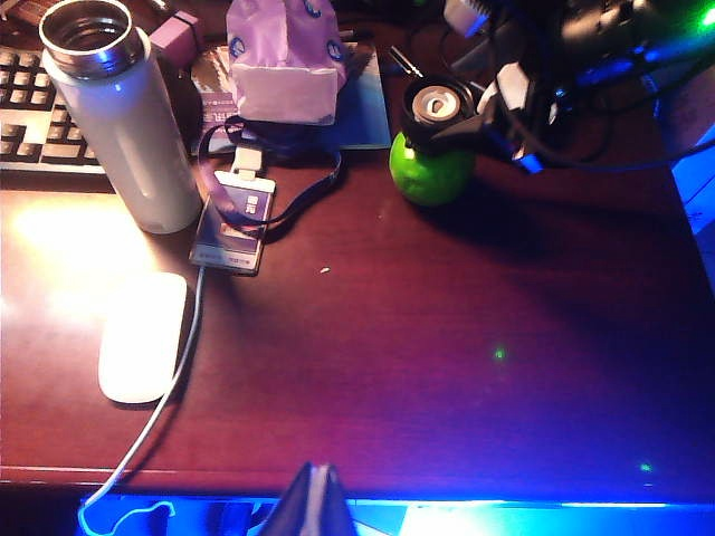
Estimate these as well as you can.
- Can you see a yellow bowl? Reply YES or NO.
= NO
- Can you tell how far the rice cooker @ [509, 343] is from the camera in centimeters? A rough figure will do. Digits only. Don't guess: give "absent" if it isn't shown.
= absent
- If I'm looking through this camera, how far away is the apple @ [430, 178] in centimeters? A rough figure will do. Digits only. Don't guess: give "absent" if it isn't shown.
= 46
